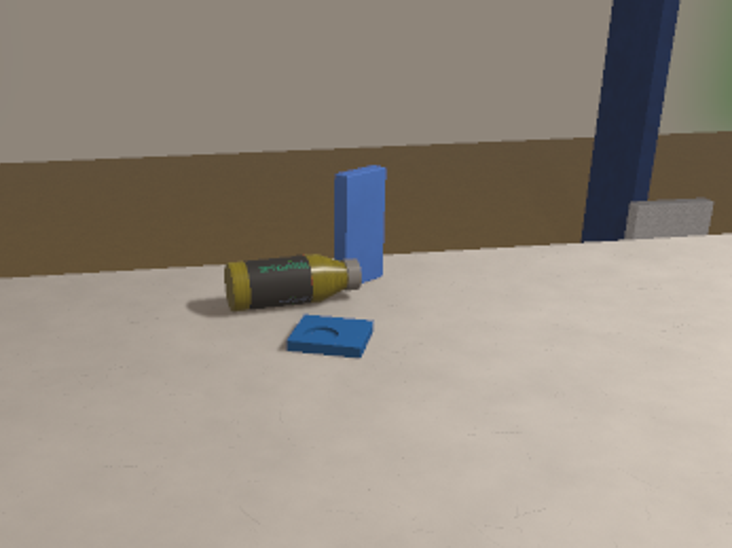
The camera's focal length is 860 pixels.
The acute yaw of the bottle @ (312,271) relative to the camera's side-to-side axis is 20 deg.
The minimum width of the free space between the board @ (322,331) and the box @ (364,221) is 9.5 centimeters.
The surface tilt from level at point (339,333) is 5 deg.
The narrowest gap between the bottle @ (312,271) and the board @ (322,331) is 3.1 centimeters.
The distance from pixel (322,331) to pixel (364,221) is 15.5 centimeters.
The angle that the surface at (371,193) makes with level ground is 90 deg.
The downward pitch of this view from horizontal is 19 deg.
